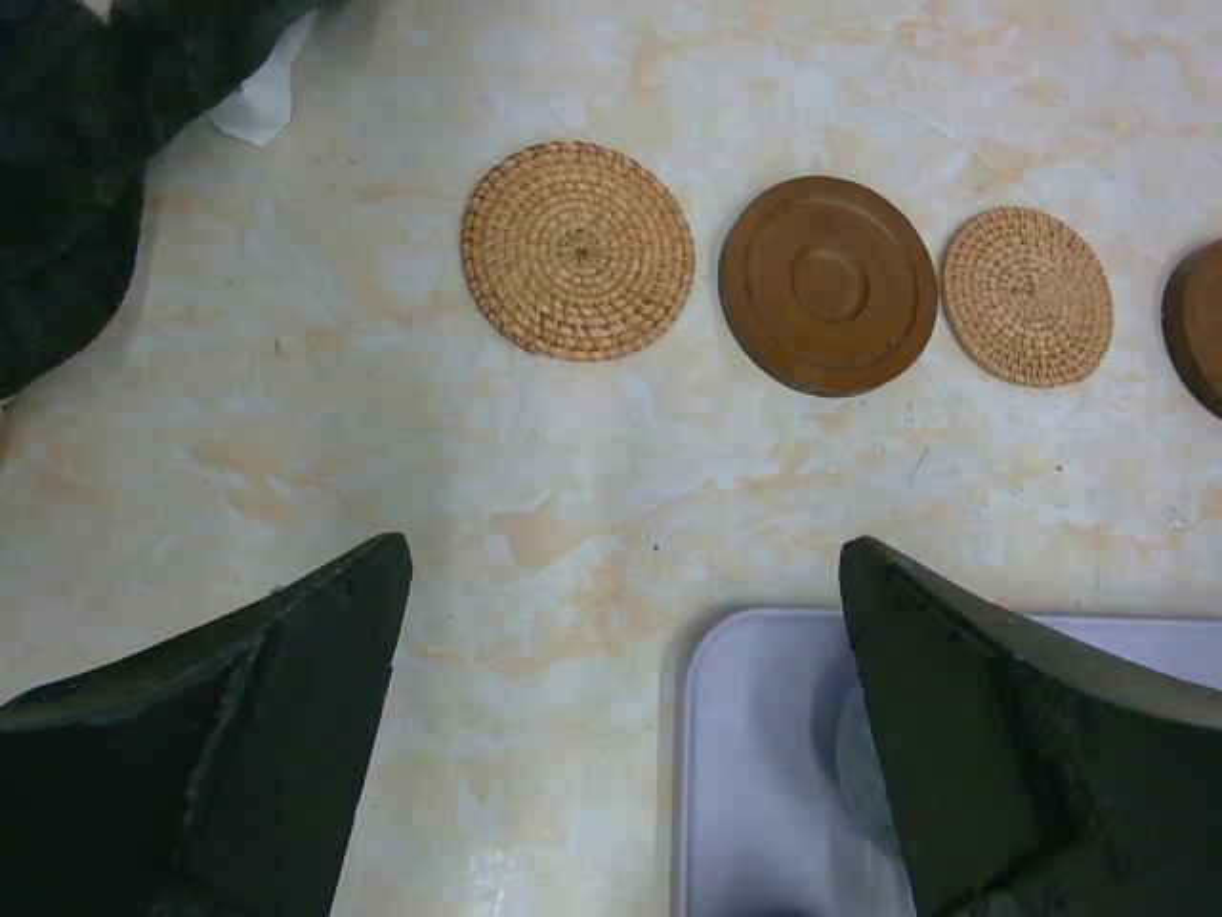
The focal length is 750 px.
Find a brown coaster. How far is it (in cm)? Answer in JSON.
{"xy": [579, 253], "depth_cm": 33.9}
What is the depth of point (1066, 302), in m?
0.38
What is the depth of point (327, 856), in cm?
11.1
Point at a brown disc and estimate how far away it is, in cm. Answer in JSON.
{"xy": [1194, 291], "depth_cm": 39.1}
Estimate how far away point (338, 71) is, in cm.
33.8
